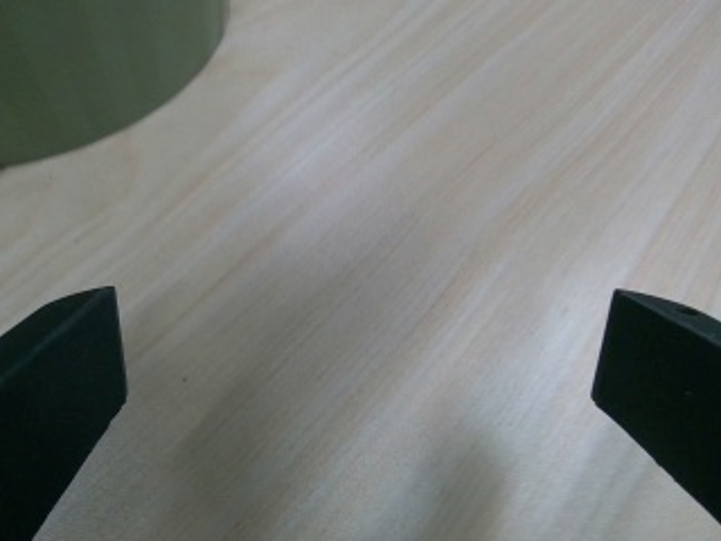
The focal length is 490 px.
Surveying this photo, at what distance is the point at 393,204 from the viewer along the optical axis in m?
0.15

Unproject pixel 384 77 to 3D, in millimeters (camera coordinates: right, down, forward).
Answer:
(8, -70, 178)

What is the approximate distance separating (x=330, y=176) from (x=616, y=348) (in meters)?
0.10

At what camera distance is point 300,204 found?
0.15 m

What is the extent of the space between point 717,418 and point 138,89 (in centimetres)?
15.8

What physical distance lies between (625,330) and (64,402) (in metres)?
0.09

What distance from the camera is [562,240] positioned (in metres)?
0.15

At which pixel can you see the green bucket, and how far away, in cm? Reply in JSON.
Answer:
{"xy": [7, 68], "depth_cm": 11.4}

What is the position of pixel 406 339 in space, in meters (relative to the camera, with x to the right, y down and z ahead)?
(0.012, 0.018, 0.132)

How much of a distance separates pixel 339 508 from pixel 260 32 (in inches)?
6.44

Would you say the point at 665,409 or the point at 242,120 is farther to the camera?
the point at 242,120

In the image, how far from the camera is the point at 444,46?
19.2 cm

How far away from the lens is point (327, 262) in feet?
0.46

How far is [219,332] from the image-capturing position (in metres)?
0.12

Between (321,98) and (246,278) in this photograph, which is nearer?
(246,278)

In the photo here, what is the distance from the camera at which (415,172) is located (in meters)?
0.16

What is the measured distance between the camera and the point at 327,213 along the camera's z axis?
0.482 feet

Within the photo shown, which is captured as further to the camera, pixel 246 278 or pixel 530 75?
pixel 530 75
